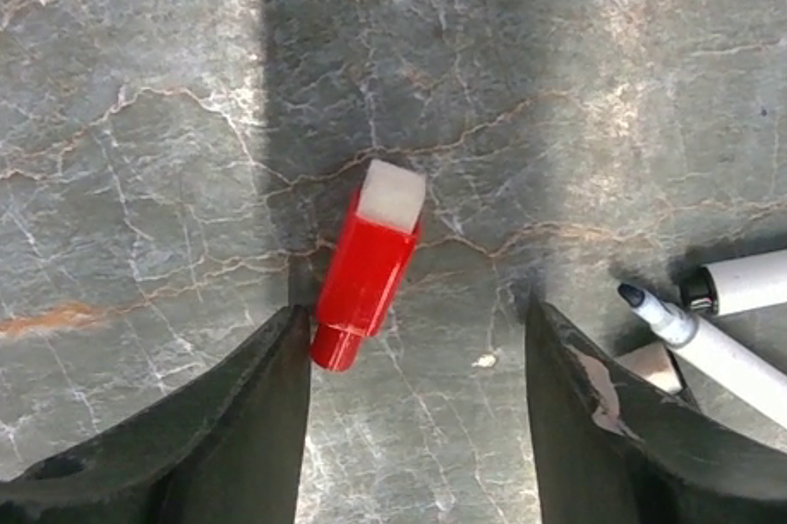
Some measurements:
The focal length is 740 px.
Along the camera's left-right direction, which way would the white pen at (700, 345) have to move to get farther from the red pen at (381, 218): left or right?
Right
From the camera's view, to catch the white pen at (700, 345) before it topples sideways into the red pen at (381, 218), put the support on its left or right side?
Left
